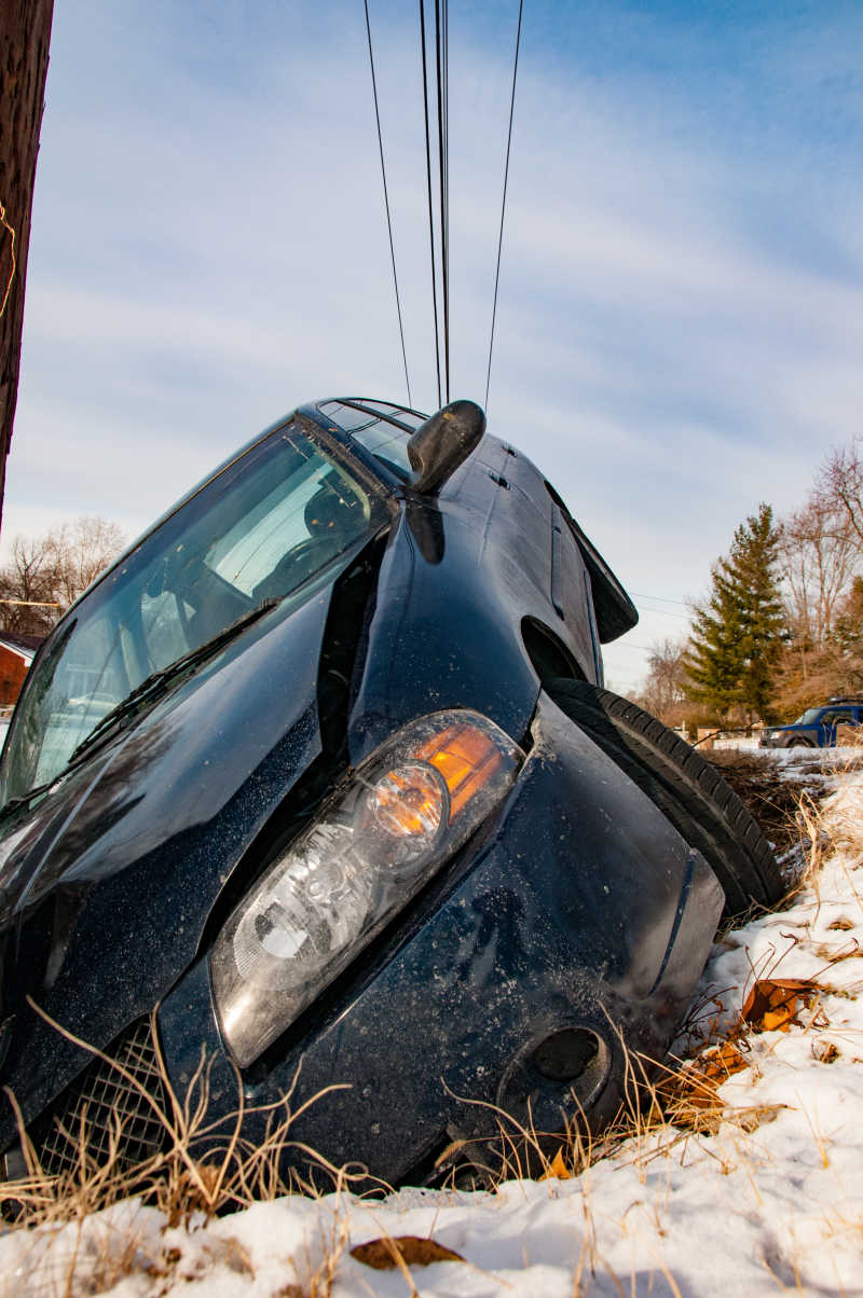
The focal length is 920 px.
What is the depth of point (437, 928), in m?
1.20
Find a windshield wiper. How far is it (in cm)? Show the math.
Location: (165, 681)
Edge pixels: (25, 796), (272, 598)
Size in pixels = √((272 - 25)² + (796 - 598)²) = 317 px
Actual size ≈ 62.6 cm
Distance from the camera = focal length × actual size / size in pixels = 920 × 62.6 / 317 = 181.7 cm
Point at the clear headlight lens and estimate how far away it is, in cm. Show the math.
Location: (354, 870)
Edge pixels: (221, 1025), (489, 722)
Size in pixels = √((489 - 221)² + (1025 - 722)²) = 405 px
Actual size ≈ 54.2 cm
Distance from the camera = focal length × actual size / size in pixels = 920 × 54.2 / 405 = 123.1 cm
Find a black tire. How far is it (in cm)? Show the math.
Location: (679, 789)
Edge pixels: (575, 680), (780, 898)
Size in pixels = √((780 - 575)² + (898 - 680)²) = 299 px
Actual size ≈ 55.6 cm
Distance from the camera = focal length × actual size / size in pixels = 920 × 55.6 / 299 = 171.1 cm
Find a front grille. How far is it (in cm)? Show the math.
Location: (106, 1110)
Edge pixels: (51, 1175), (154, 1049)
Size in pixels = √((154 - 51)² + (1175 - 1049)²) = 163 px
Actual size ≈ 20.5 cm
Distance from the camera = focal length × actual size / size in pixels = 920 × 20.5 / 163 = 115.7 cm
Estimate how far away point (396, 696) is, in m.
1.40
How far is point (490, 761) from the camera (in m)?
1.33
